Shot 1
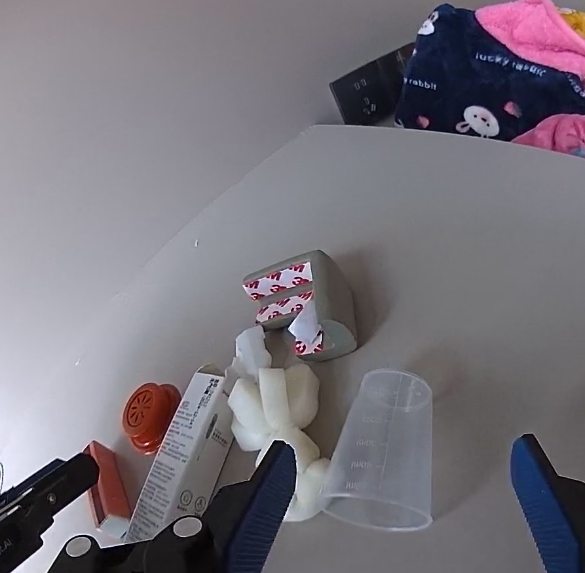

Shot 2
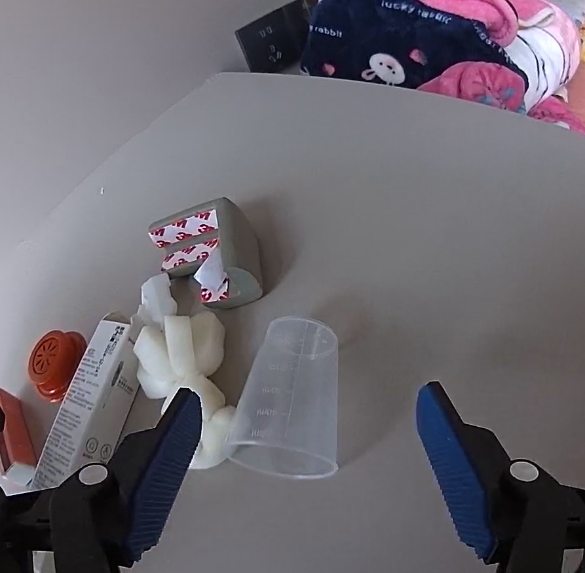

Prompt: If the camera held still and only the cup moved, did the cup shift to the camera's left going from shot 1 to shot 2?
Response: Yes

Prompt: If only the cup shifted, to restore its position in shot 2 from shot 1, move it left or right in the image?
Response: Left

